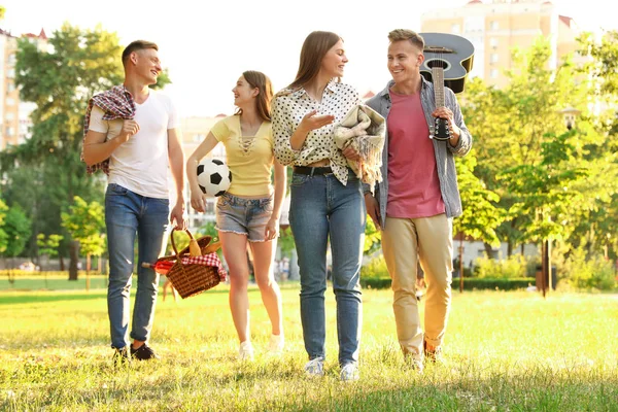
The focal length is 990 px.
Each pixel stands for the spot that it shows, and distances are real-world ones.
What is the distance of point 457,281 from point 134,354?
27.7m

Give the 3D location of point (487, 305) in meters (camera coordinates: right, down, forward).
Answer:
(3.25, 1.81, 18.03)

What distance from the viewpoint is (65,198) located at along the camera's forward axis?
5225 centimetres

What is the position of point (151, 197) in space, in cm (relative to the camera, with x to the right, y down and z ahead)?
(-112, -6, 707)

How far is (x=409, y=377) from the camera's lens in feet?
17.9

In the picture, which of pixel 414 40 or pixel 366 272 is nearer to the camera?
pixel 414 40

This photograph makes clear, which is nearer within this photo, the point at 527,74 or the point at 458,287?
the point at 458,287

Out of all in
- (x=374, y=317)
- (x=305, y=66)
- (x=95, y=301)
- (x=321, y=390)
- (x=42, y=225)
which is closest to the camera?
(x=321, y=390)

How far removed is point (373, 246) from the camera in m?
36.4

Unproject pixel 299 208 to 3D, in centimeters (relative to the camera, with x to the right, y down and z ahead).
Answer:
(-6, 2, 593)

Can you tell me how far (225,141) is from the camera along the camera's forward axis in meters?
7.51

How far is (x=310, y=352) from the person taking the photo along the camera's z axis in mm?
5961

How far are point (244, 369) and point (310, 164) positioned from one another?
4.55ft

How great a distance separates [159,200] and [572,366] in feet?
10.0

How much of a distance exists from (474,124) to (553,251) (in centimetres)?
980

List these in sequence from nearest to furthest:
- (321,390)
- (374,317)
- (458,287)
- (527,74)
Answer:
(321,390) < (374,317) < (458,287) < (527,74)

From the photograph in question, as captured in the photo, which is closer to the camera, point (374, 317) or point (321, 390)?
point (321, 390)

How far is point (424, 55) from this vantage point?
22.5 ft

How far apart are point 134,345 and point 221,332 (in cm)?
335

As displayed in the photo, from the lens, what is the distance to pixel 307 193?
5887 mm

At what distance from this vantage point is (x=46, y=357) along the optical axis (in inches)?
297

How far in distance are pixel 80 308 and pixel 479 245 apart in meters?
47.6

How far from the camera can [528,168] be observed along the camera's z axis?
79.8 ft
